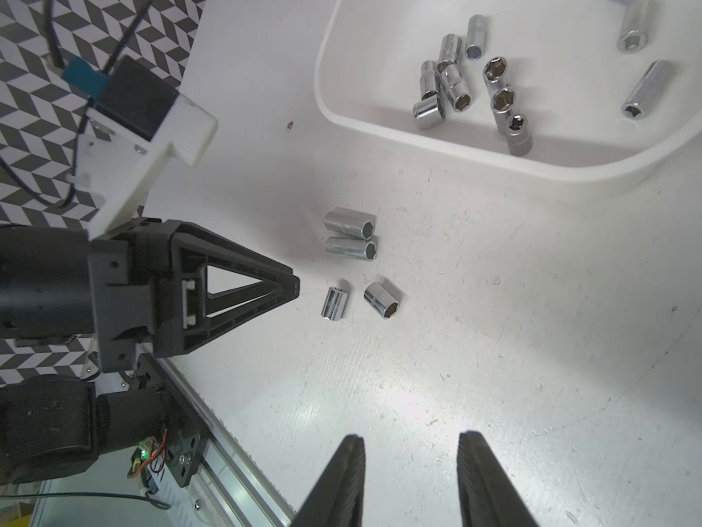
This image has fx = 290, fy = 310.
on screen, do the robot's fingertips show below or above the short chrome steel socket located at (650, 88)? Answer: In the photo, the robot's fingertips are below the short chrome steel socket located at (650, 88).
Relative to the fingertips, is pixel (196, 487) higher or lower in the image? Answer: Pixel (196, 487) is lower in the image.
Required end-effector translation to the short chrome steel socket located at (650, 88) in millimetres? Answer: Shift 142 millimetres to the right, 100 millimetres up and 129 millimetres forward.
